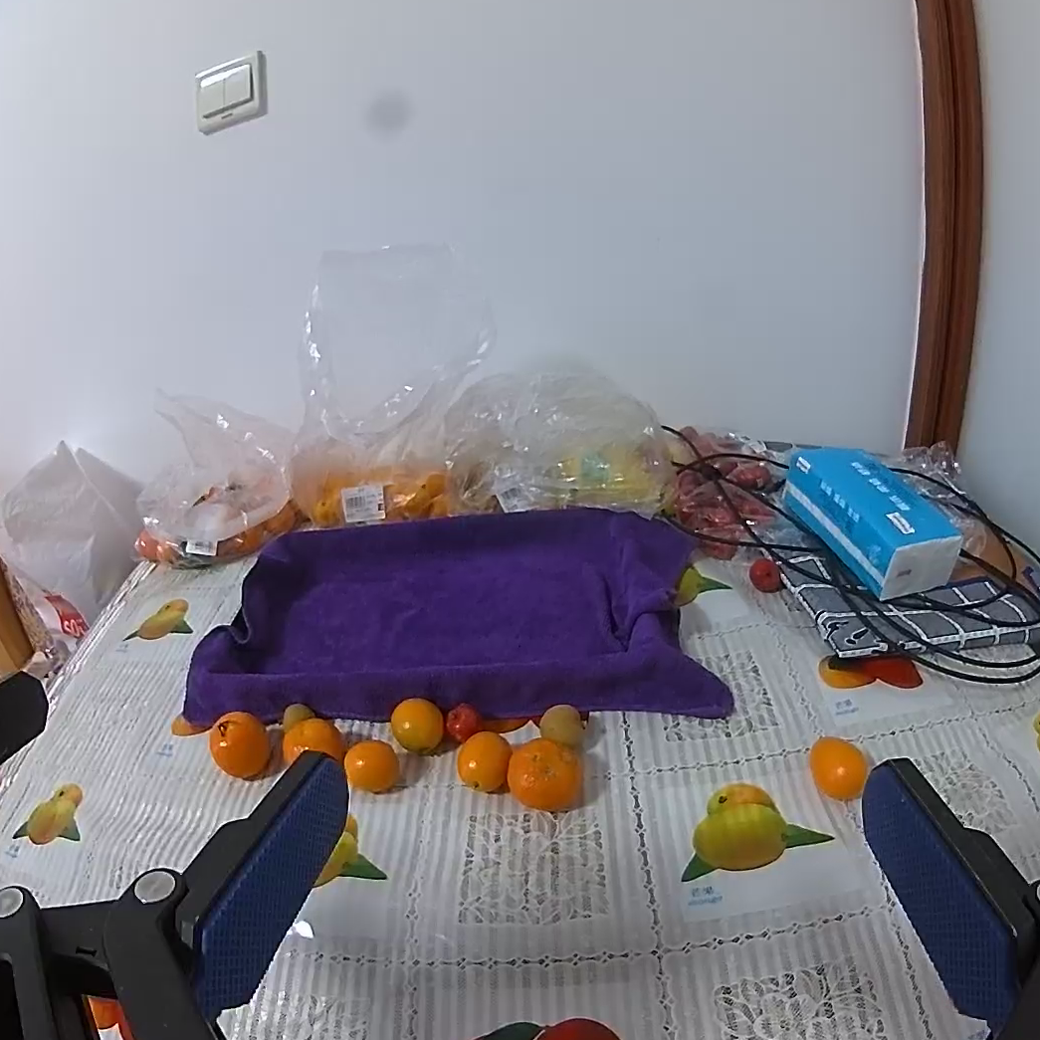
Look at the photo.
**If the camera had to face the blue tissue pack squarely, which way would it rotate, right or left?**
right

**Suppose an object were set at the exact midpoint of the blue tissue pack and the red fruit at (463,723). Would it show up left of the blue tissue pack in the image?**
yes

**From one position equally far from both, which of the blue tissue pack or the little orange at (545,771) would only fit entirely in the frame at a wider zoom?**
the blue tissue pack

